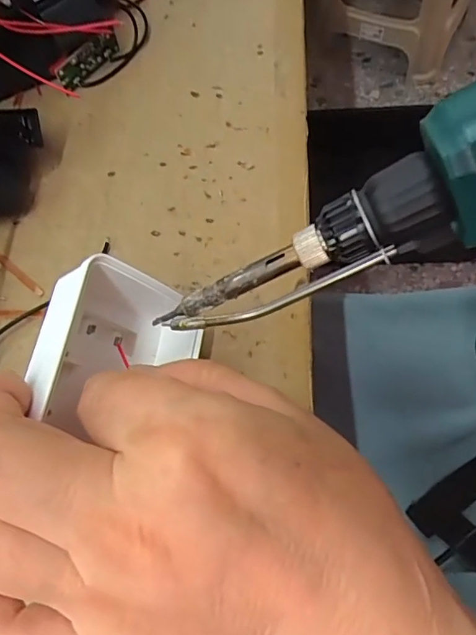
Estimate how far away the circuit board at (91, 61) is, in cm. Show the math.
Opposite edges: (59, 81), (116, 37)
Actual size ≈ 4.0 cm
Size in the image = √((116 − 59)² + (81 − 37)²) = 72 px
Focal length ≈ 490 px
Distance = focal length × actual size ÷ size in the image = 490 × 4.0 ÷ 72 = 27.2 cm
